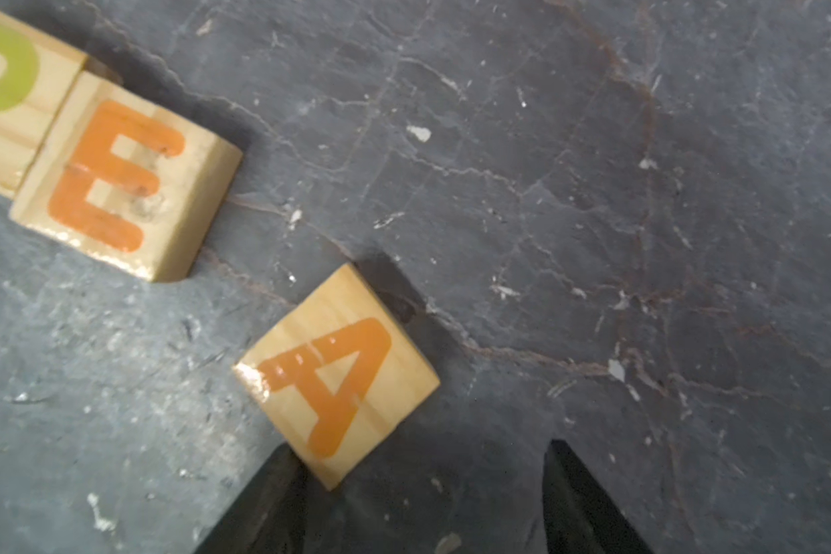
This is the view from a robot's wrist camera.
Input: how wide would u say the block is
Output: 3.0 centimeters
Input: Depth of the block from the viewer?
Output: 8.9 centimeters
